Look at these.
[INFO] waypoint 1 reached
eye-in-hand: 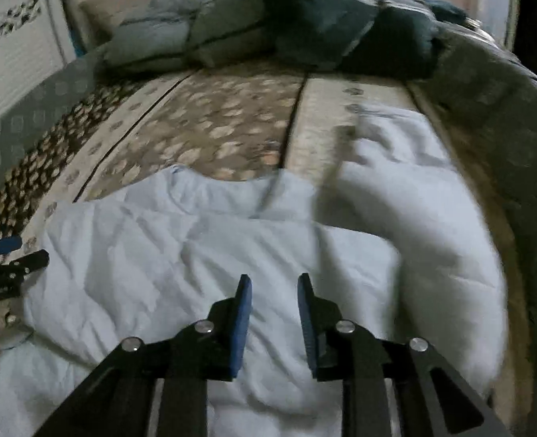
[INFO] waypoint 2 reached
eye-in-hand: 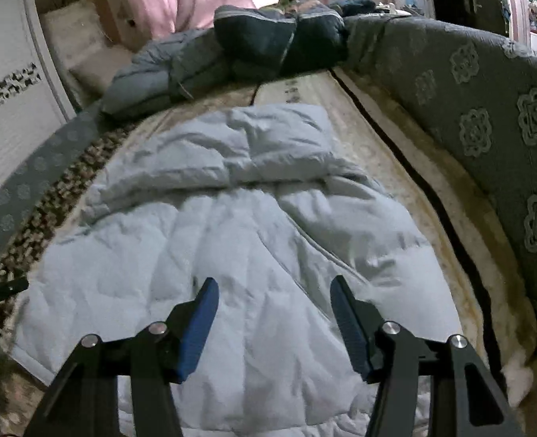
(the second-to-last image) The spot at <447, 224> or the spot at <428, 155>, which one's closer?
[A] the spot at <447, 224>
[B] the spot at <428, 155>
A
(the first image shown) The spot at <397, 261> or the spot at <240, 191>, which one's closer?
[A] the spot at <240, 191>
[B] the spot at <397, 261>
B
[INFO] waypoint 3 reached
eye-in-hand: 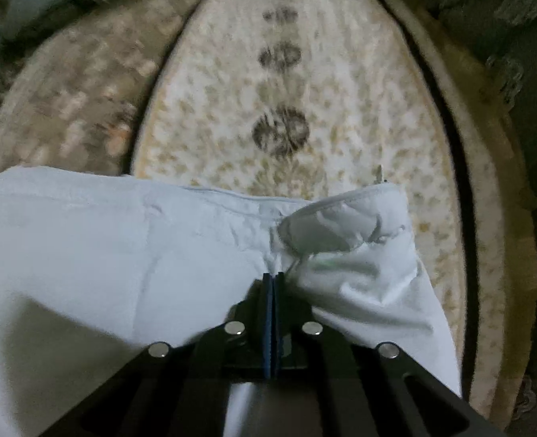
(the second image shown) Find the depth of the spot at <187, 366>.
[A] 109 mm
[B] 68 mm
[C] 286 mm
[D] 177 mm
B
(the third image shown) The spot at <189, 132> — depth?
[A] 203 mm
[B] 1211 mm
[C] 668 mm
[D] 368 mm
A
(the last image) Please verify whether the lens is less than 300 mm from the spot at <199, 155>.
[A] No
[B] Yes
B
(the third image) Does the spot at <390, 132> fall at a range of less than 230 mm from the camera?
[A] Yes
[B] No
A
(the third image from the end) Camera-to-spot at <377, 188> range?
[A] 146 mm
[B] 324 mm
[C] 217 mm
C
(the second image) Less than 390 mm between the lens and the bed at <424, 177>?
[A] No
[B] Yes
B
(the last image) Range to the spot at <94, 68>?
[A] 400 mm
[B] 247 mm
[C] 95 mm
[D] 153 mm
B
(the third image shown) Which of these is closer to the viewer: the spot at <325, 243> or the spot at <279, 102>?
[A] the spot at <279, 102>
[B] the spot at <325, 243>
B
